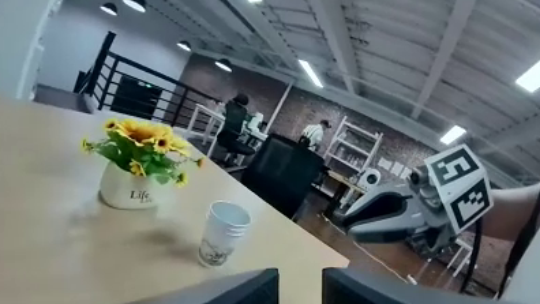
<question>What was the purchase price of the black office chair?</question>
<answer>The photo cannot show that.</answer>
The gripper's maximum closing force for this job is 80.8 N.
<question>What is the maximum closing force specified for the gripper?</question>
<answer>80.8 N.</answer>
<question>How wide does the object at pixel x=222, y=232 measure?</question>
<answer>0.057 metres</answer>
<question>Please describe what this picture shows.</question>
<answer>The picture shows a tilted view of a workshop or office with potted yellow flowers and a patterned white cup on a light tabletop, a gripper device bearing black-and-white markers at the right, and people in the background.</answer>
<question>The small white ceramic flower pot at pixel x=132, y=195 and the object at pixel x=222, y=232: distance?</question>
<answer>0.200 metres</answer>
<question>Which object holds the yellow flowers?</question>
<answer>The yellow flowers are in a white pot with lettering on its front.</answer>
